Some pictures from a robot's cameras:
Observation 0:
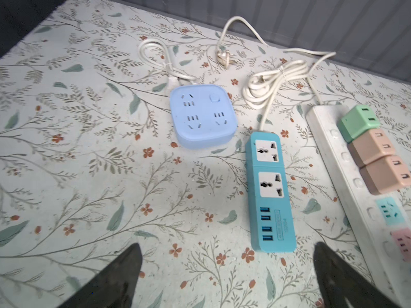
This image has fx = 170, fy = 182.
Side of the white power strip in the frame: right.
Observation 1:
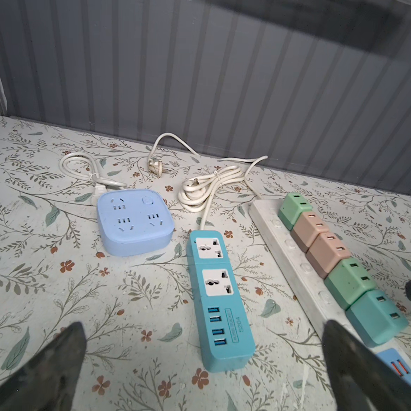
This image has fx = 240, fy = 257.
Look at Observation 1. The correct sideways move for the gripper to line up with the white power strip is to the right.
